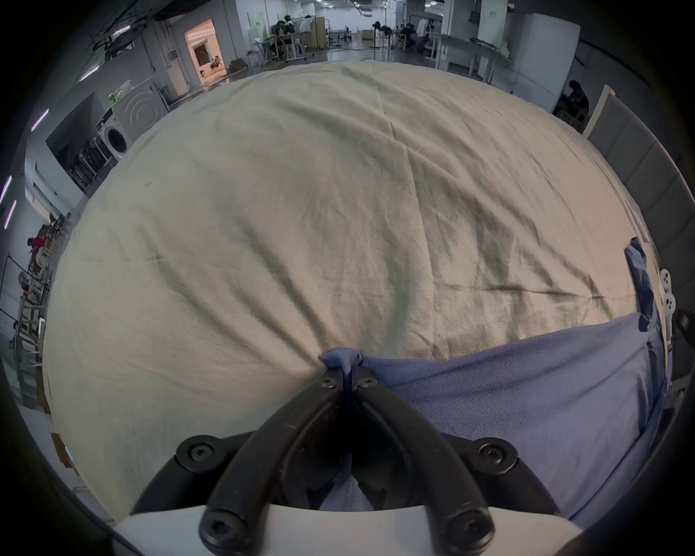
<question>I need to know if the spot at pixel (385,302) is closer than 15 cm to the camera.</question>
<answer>Yes.</answer>
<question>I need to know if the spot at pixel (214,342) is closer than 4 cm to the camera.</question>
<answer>No.</answer>
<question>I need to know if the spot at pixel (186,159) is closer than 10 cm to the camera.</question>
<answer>No.</answer>
